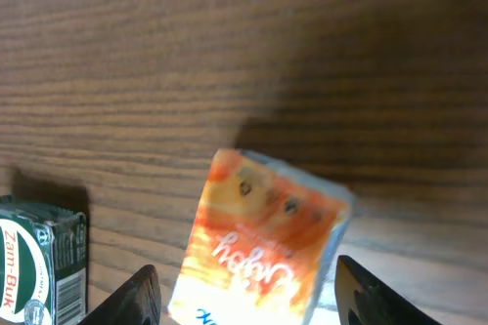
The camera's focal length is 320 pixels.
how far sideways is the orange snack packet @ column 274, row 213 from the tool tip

right: 0.011 meters

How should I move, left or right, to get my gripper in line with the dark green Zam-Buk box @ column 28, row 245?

left

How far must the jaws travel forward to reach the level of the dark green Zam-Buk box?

0.058 meters

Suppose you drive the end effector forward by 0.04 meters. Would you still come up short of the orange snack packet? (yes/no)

no

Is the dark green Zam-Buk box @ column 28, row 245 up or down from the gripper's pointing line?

down

